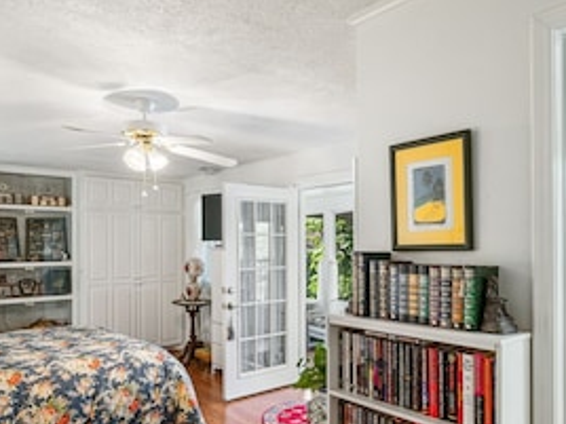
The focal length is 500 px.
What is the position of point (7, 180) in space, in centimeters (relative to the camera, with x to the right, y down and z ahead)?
(-300, -32, 562)

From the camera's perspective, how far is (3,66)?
2.56m

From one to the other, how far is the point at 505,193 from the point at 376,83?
689 millimetres

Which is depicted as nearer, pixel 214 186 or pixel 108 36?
pixel 108 36

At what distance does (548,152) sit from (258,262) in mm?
3546

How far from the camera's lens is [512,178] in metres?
1.52

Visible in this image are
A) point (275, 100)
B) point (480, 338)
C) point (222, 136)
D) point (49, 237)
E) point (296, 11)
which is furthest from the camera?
point (49, 237)

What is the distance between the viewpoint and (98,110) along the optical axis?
336cm

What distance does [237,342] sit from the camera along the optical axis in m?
4.54

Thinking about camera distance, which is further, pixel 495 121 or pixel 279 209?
pixel 279 209

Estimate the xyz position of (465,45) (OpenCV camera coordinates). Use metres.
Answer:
(0.61, -0.54, 1.68)

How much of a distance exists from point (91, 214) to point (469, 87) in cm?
496

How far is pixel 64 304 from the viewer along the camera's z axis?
568 centimetres

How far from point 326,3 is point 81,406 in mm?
2480

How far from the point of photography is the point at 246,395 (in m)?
4.56

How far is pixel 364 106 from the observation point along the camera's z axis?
1.99 meters

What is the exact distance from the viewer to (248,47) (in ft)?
7.84

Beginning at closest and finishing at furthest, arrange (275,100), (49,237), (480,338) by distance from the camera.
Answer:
(480,338)
(275,100)
(49,237)

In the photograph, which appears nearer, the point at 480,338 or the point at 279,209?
the point at 480,338

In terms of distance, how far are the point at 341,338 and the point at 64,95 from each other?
223 centimetres

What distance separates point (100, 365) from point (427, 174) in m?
2.34

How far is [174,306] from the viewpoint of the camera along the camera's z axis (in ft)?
20.6

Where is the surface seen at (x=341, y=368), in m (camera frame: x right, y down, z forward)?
(0.22, 0.59, 1.84)
